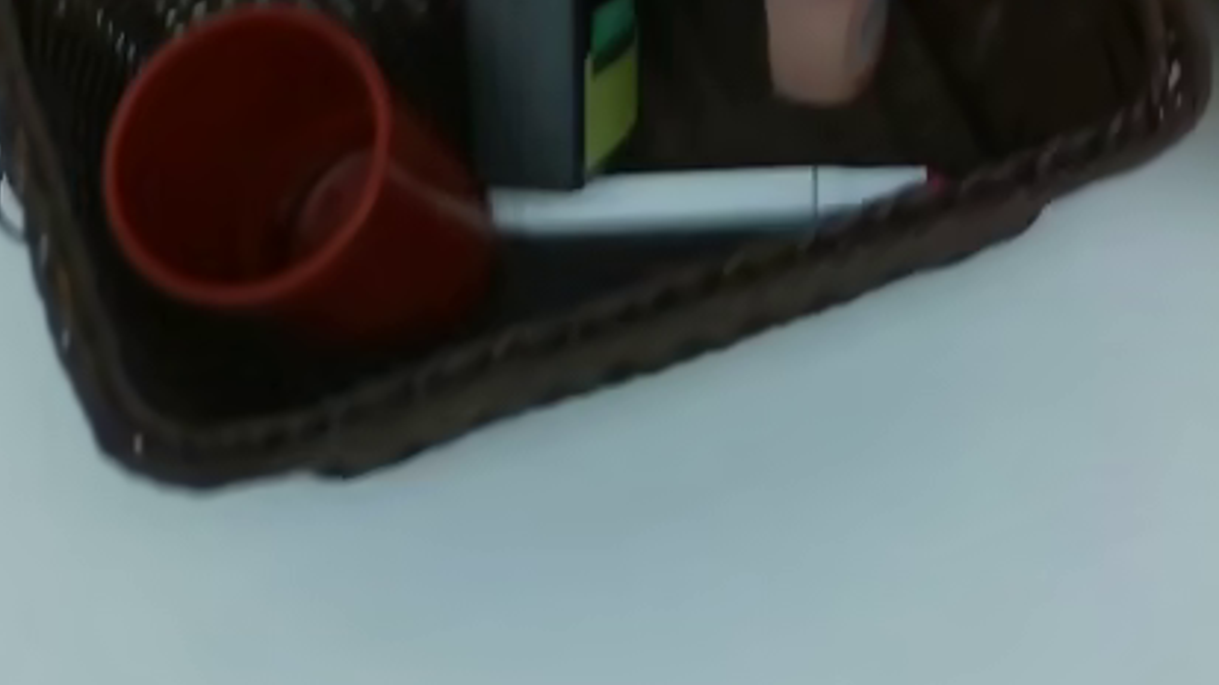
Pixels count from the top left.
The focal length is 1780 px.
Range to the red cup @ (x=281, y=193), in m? Estimated at 0.525 metres.
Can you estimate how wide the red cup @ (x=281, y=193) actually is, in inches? Just about 2.9 inches.
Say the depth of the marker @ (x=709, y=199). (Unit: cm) Maybe 52.0 centimetres.
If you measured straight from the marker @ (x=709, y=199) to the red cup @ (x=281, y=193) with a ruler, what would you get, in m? It comes to 0.125 metres.
